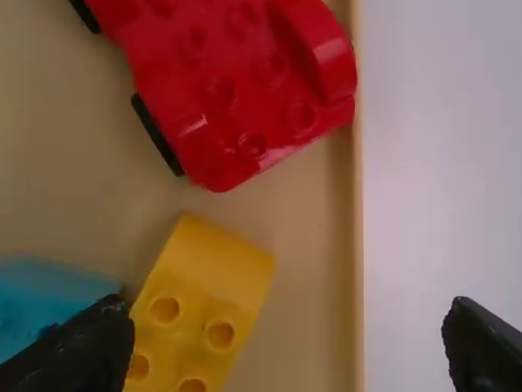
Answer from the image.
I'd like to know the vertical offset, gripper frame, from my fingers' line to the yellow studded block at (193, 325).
Down 0.017 m.
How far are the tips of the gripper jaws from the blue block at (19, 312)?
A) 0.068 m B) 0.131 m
A) 0.068 m
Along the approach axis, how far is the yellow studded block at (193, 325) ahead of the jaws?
0.014 m.
